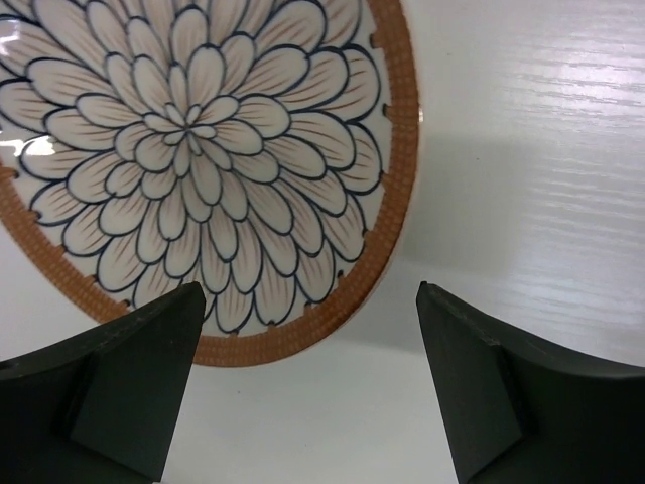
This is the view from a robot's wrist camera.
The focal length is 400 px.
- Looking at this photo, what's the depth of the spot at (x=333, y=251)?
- 16.0cm
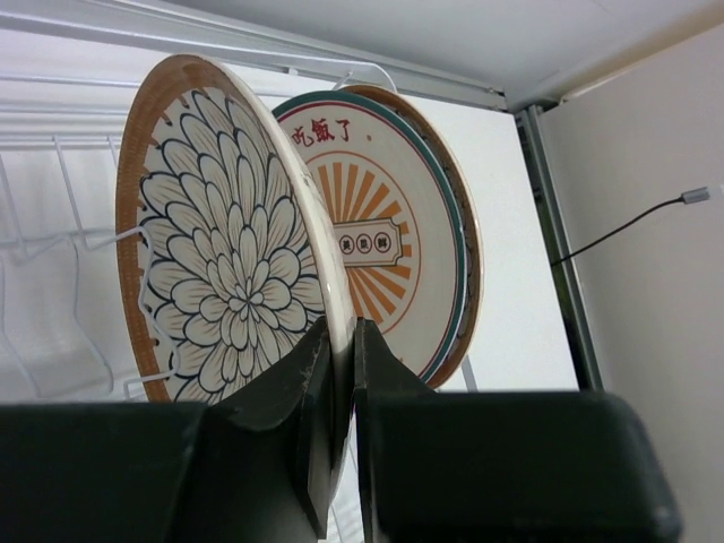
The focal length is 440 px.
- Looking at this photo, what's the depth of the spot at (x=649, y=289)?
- 79.1cm
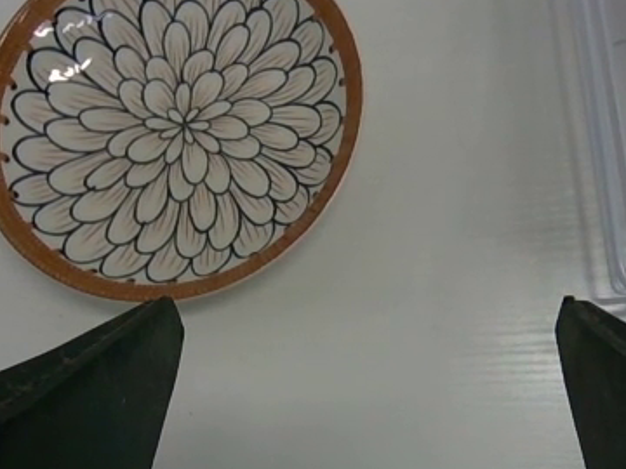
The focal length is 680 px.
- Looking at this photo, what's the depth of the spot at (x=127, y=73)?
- 39.5cm
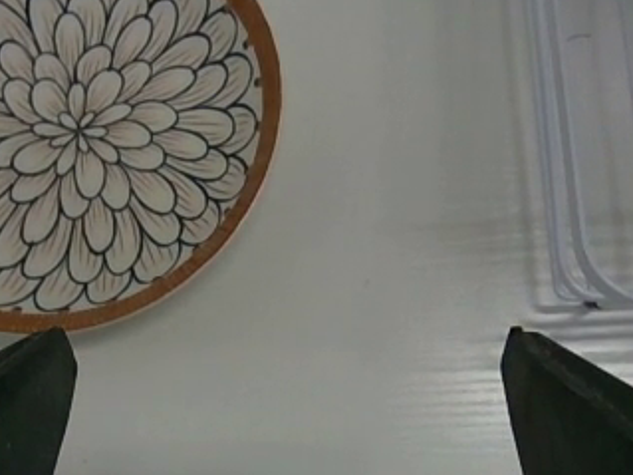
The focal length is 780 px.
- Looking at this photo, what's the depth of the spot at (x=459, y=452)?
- 33.1cm
